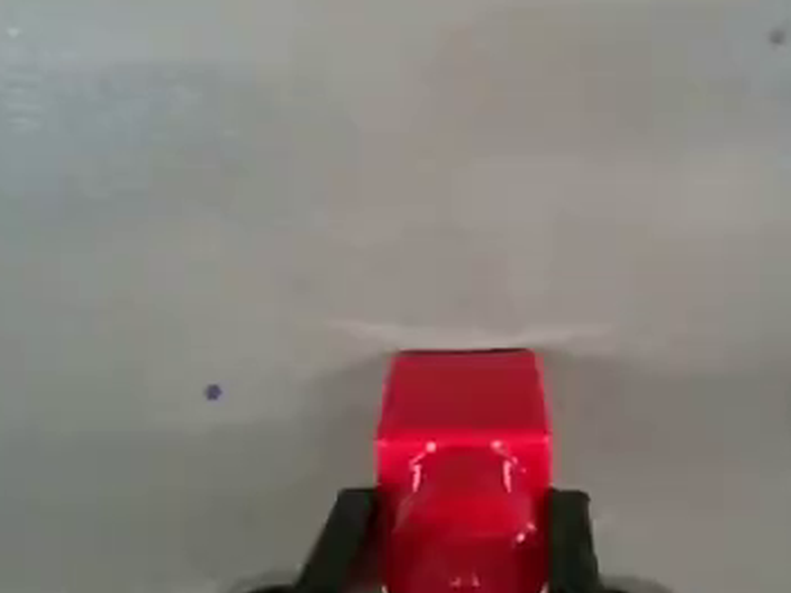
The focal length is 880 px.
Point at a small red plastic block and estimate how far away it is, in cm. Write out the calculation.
Location: (461, 457)
Edge pixels: (381, 494), (547, 490)
Size in pixels = sqrt((547 - 381)^2 + (494 - 490)^2) = 166 px
Real size: about 2.8 cm
Distance from the camera = focal length * real size / size in pixels = 880 * 2.8 / 166 = 14.8 cm
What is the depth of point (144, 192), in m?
0.174
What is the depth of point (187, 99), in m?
0.171
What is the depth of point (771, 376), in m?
0.184
